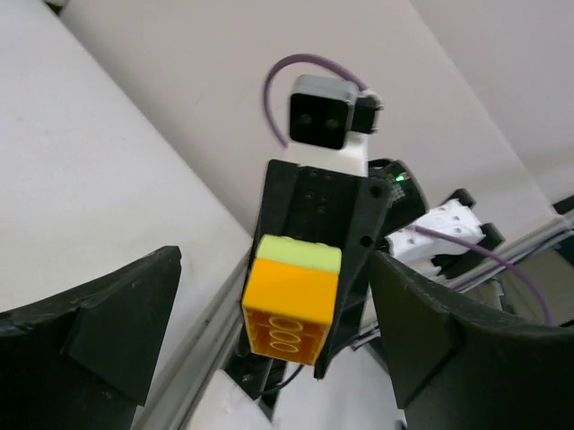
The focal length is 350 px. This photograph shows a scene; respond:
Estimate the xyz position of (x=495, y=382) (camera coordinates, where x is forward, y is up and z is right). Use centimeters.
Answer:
(6.1, -2.9, 3.6)

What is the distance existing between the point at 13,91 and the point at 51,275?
32.1cm

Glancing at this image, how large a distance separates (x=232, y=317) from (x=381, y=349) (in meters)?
0.563

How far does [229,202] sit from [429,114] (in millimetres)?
481

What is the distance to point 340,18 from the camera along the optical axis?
2.205ft

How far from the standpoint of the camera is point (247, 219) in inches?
34.04

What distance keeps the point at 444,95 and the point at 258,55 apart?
0.381m

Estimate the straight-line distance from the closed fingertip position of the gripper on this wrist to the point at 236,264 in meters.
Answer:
0.589

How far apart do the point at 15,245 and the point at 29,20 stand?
0.526m

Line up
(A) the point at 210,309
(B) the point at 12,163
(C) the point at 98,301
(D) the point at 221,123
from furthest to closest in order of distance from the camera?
1. (D) the point at 221,123
2. (A) the point at 210,309
3. (B) the point at 12,163
4. (C) the point at 98,301

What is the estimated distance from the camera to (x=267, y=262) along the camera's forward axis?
0.435 ft

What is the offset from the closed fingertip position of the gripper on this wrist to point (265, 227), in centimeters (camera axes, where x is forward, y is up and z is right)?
(6.1, 1.1, -0.7)

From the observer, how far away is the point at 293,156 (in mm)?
251

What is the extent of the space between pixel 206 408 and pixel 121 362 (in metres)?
0.421

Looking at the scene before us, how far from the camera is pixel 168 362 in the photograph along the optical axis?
0.468 metres

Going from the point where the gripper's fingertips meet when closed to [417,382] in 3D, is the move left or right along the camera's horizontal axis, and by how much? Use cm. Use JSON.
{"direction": "right", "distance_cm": 4.1}

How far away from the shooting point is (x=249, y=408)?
0.518 m

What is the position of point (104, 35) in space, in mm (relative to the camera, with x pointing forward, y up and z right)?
(792, 417, -415)

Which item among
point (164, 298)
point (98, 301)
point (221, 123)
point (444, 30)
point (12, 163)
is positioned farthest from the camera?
point (221, 123)

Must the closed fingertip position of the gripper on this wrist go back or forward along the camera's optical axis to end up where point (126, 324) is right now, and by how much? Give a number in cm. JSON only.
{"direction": "back", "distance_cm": 4.7}

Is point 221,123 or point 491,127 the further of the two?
point 221,123

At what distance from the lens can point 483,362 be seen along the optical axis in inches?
2.49

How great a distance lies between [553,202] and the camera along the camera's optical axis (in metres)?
0.704

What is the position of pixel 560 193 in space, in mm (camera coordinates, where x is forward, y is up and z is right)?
(692, 48, 543)

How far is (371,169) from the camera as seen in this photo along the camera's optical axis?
31.8 cm

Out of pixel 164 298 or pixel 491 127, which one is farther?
pixel 491 127

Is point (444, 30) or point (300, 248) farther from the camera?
point (444, 30)
